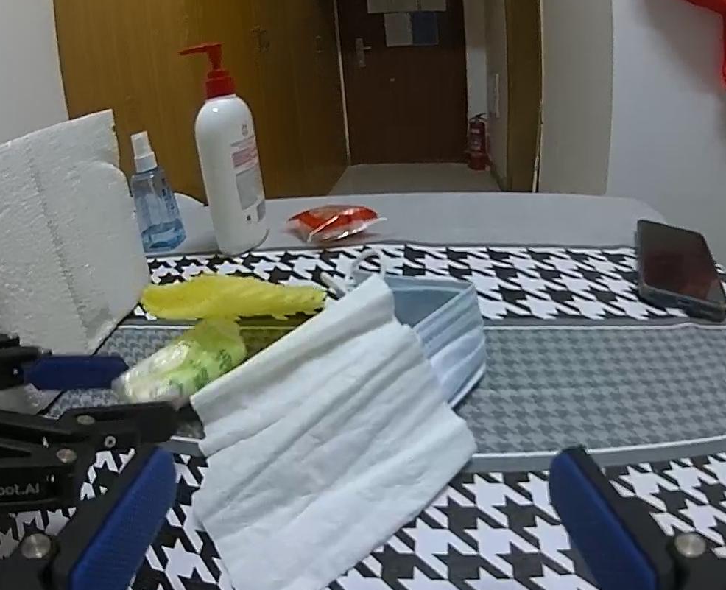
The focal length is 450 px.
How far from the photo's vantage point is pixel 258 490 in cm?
16.4

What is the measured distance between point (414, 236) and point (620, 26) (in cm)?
109.4

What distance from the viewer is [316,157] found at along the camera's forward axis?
2.84 metres

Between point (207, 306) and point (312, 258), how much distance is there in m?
0.18

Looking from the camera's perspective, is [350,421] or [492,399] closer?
[350,421]

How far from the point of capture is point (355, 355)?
0.19 metres

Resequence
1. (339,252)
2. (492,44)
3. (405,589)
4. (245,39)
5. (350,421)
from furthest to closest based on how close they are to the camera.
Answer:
(492,44)
(245,39)
(339,252)
(350,421)
(405,589)

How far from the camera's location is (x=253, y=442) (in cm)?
17.5

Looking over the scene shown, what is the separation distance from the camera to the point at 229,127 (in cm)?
36.2

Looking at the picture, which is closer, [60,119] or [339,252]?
[339,252]

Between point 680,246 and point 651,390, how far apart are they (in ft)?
0.69

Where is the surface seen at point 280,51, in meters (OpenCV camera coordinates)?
(-0.425, -1.264, 2.073)

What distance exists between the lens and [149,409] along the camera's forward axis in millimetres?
168

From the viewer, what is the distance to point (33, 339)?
22.1 cm

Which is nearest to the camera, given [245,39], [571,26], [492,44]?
[571,26]

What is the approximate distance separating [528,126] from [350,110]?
1724 millimetres

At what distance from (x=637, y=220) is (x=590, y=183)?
1.02 meters

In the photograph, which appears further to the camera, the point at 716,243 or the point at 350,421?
the point at 716,243

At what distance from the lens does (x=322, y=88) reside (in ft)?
9.83

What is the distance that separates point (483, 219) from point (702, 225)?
1.22 metres

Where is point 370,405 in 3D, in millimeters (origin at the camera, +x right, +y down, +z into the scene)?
(3, 44, 178)

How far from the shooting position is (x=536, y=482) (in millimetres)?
172

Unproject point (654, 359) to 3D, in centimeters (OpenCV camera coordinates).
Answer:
(17.8, 3.7, 23.2)
